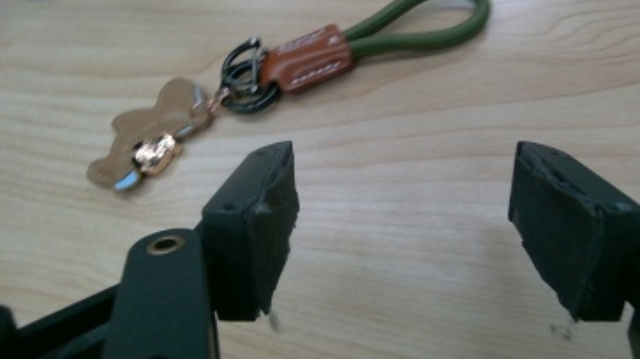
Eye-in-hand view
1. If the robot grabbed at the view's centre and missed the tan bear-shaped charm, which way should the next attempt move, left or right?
Left.
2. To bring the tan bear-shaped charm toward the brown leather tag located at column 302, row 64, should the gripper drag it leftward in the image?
No.
